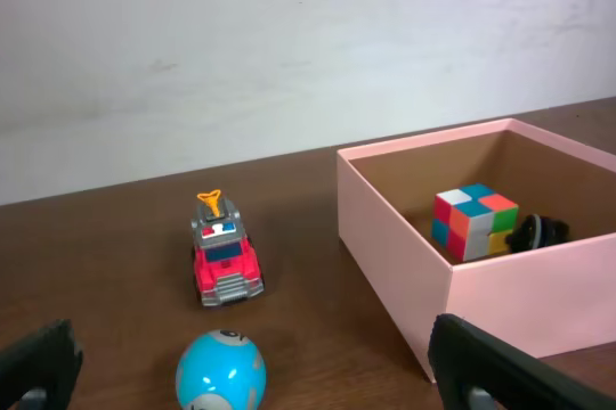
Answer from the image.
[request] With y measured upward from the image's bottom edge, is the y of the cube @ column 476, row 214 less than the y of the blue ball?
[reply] No
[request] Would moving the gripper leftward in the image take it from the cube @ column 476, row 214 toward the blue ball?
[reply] Yes
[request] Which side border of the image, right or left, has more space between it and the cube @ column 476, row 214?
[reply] Left
